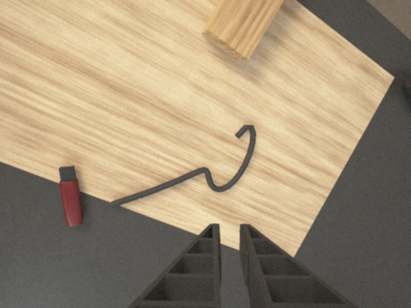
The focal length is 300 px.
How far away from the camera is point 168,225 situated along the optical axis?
11.76 inches

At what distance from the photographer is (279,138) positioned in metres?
0.312

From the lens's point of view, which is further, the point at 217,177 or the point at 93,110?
the point at 217,177

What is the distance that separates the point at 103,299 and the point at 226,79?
9.62 inches

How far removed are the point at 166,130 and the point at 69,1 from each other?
126 mm

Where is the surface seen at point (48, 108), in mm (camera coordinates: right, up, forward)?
(-128, 37, 245)

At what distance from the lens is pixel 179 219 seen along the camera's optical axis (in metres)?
0.300

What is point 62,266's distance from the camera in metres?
0.278

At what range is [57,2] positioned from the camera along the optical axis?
0.756 feet

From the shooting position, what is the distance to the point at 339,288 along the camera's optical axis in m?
0.385

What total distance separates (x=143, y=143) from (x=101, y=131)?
37mm

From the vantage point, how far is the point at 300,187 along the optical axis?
0.333 meters

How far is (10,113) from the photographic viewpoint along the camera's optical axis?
23.8 centimetres

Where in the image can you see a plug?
(70, 196)

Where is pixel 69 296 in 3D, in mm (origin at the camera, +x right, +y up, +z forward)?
(-129, -135, 286)

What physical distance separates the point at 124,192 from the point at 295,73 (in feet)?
0.659

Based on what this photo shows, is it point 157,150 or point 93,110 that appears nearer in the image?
point 93,110

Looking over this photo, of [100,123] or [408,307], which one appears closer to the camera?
[100,123]
